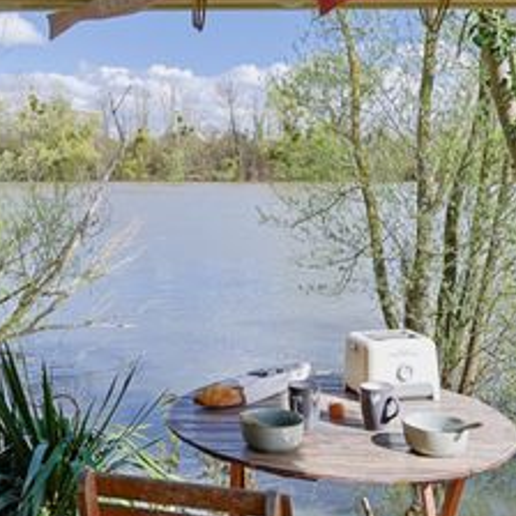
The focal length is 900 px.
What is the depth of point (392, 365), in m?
2.81
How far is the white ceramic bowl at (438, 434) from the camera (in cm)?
220.9
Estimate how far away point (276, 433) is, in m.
2.21
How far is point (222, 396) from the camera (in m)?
2.63
